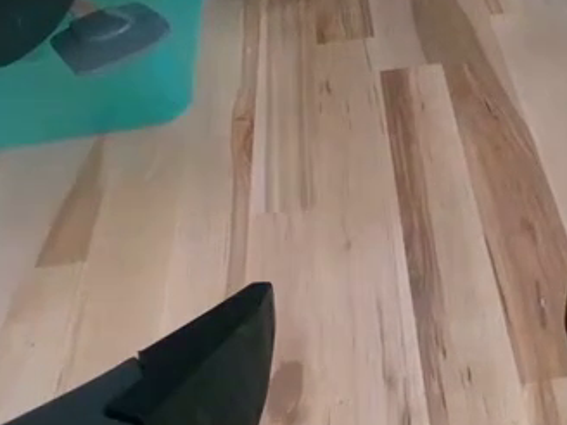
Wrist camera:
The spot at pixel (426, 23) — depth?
41 cm
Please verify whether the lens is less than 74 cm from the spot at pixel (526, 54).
Yes
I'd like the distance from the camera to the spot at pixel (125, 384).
7 cm
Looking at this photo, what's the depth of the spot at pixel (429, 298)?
28 cm
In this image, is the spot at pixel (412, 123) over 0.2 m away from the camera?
Yes
